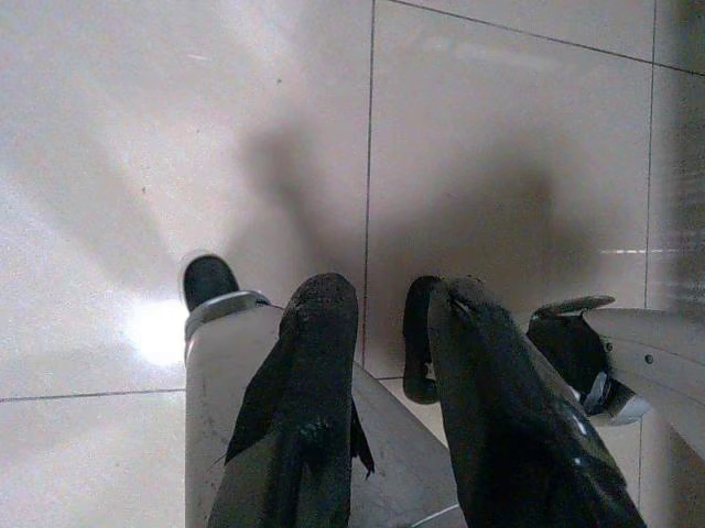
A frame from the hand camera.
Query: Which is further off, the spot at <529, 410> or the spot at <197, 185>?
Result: The spot at <197, 185>.
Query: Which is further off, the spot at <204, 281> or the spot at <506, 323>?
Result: The spot at <204, 281>.
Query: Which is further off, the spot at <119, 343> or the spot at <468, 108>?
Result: The spot at <468, 108>.
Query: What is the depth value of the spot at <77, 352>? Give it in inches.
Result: 21.4 inches.
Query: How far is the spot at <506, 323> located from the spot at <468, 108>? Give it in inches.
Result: 25.3 inches.
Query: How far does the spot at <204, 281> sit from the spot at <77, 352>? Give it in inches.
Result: 6.8 inches.
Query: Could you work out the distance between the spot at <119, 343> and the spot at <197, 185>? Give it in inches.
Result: 8.7 inches.
